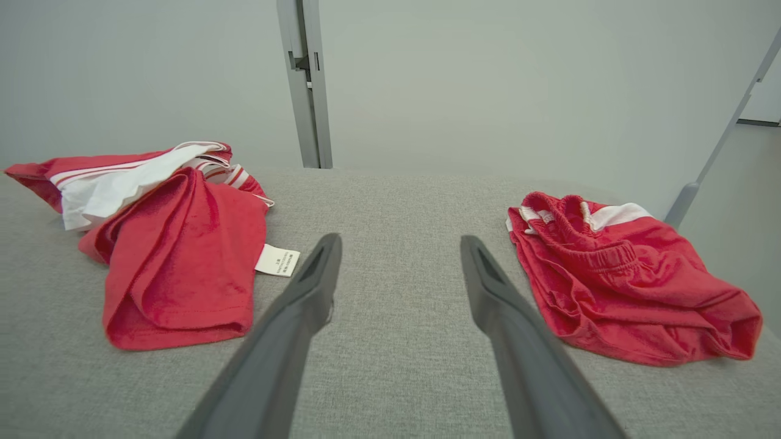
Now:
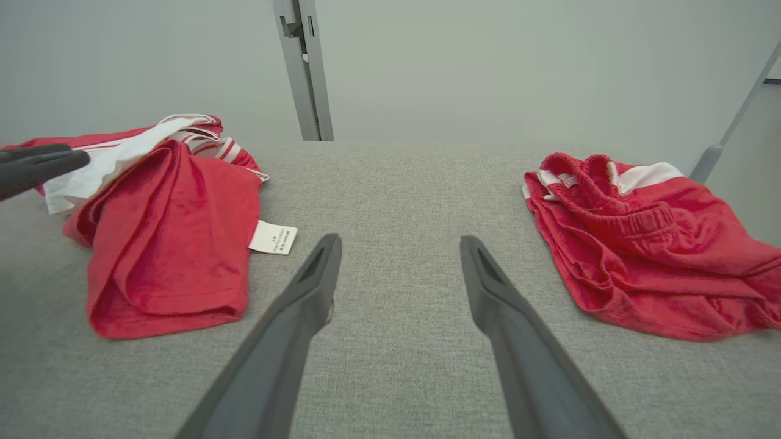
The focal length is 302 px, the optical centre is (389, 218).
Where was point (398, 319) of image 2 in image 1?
[390, 339]
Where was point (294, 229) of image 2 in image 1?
[296, 253]
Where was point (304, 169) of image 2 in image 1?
[306, 196]
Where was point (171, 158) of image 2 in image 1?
[187, 184]
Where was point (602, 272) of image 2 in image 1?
[572, 301]
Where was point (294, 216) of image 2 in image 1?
[296, 241]
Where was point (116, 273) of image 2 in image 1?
[133, 288]
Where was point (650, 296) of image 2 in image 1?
[614, 324]
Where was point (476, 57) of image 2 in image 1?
[469, 95]
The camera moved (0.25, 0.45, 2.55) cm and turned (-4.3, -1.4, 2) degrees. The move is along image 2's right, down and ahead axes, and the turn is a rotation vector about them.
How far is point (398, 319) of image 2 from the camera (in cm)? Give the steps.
Match in image 1: (390, 339)
Lens distortion: small
Without the rotation = (390, 339) rotated by (4.3, 1.4, -2) degrees = (401, 313)
Shift in y = 313 - 319 = -6 px, too small to triangulate
Depth: about 19.0 cm
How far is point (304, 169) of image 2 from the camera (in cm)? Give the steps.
Match in image 1: (306, 196)
Lens distortion: small
Without the rotation = (306, 196) rotated by (4.3, 1.4, -2) degrees = (312, 176)
Shift in x = 312 - 304 = 8 px, too small to triangulate
Depth: about 34.3 cm
